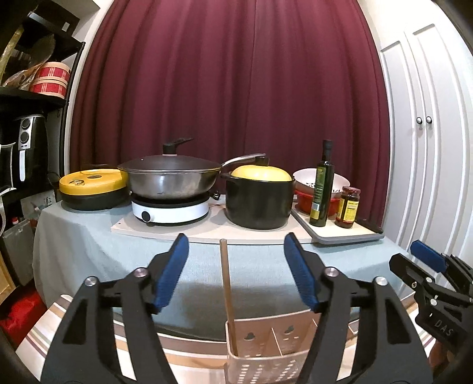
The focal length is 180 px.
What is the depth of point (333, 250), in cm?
44.1
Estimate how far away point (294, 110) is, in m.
0.81
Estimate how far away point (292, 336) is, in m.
0.20
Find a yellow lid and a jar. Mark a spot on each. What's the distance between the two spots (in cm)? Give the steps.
Yellow lid: at (255, 172), depth ≈ 50.9 cm
Jar: at (350, 195), depth ≈ 49.2 cm
Gap across the image ≈ 31.3 cm
Depth gap = 50.9 - 49.2 = 1.7 cm
Total distance = √(gap across the image² + depth gap²) = √(31.3² + 1.7²) = 31.3 cm
